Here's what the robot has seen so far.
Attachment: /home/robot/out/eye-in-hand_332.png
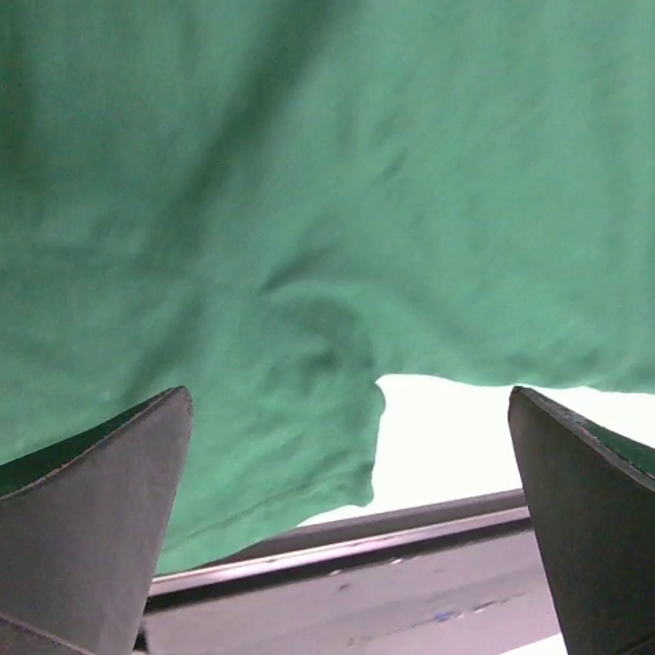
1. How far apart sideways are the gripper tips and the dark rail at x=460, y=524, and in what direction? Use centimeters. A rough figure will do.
7 cm right
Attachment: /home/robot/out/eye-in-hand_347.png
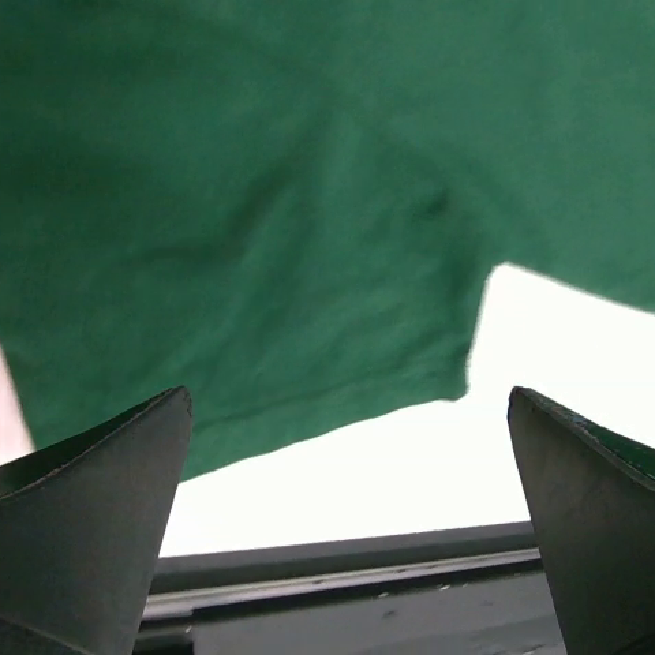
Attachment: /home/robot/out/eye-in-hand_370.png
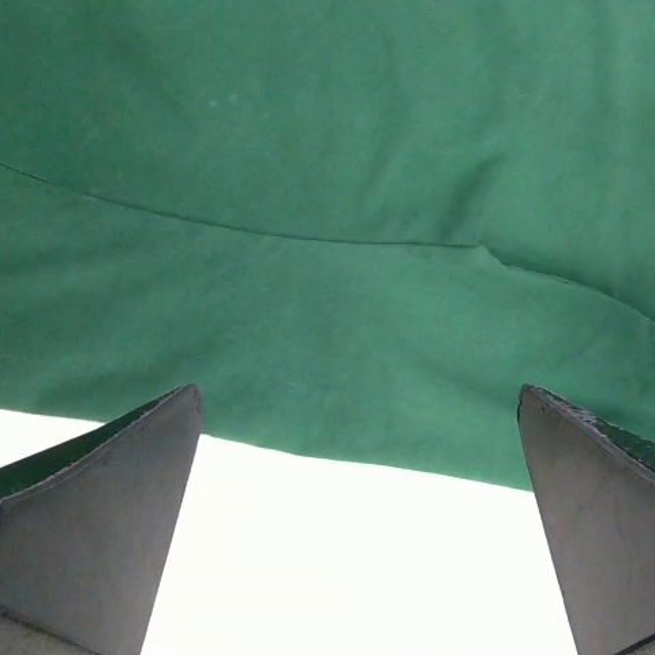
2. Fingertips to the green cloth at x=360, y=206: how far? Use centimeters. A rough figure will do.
10 cm
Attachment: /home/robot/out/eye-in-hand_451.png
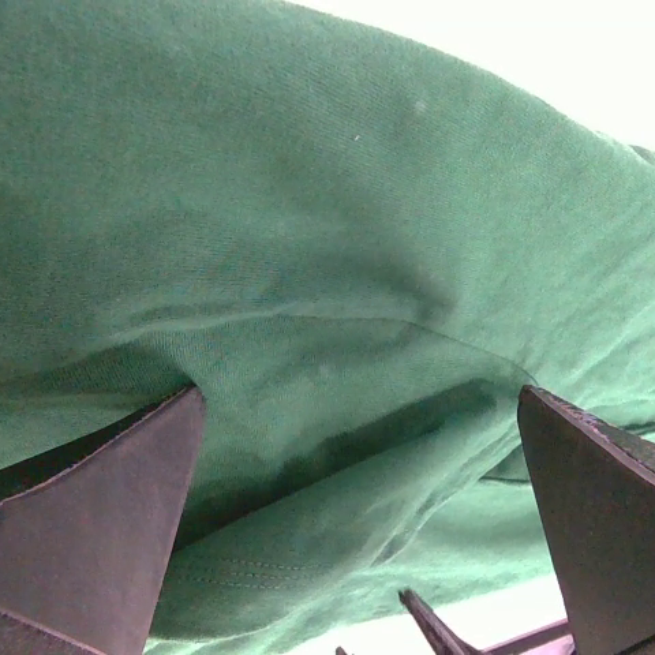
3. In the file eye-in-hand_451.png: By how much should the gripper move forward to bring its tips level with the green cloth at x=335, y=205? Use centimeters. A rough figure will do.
2 cm
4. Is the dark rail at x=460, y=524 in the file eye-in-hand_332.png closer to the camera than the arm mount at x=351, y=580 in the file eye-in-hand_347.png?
no
